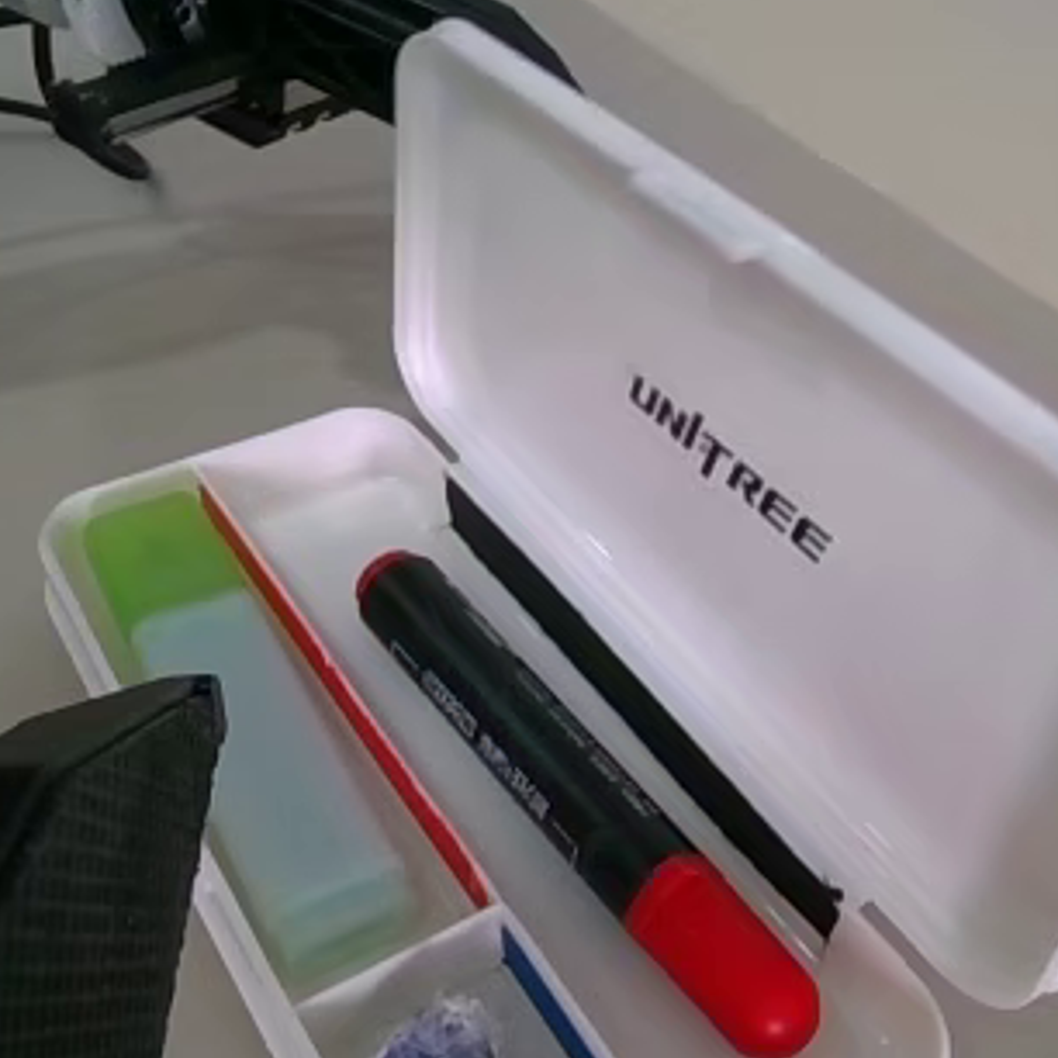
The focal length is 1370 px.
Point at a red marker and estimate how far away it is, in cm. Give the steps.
Position in the image: (565, 776)
Endpoints: (550, 838), (625, 772)
Apparent size = √((625 − 550)² + (838 − 772)²) = 100 px
Physical size ≈ 1.8 cm
Depth = focal length × physical size ÷ apparent size = 1370 × 1.8 ÷ 100 = 24.7 cm
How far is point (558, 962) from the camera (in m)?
0.229
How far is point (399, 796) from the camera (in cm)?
25.0
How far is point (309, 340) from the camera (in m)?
0.375
